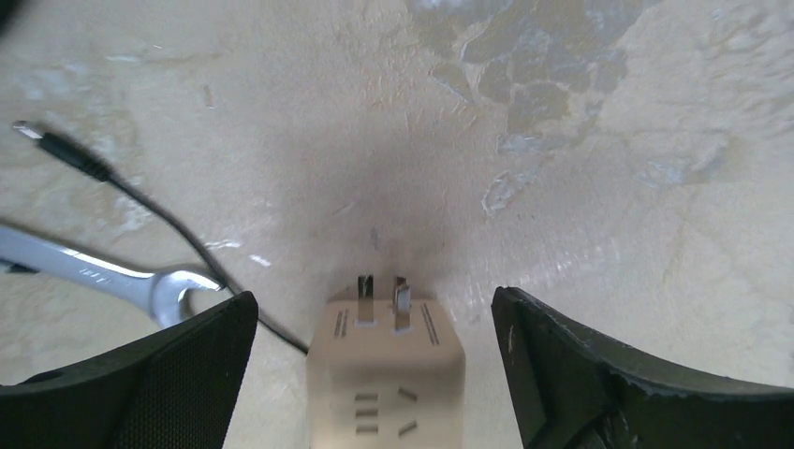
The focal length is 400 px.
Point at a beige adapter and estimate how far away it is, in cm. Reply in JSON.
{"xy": [387, 359], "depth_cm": 13.6}
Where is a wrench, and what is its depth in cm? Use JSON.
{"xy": [153, 290], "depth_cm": 17.6}
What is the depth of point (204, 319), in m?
0.107
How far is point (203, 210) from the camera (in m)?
0.176
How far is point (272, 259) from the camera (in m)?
0.183
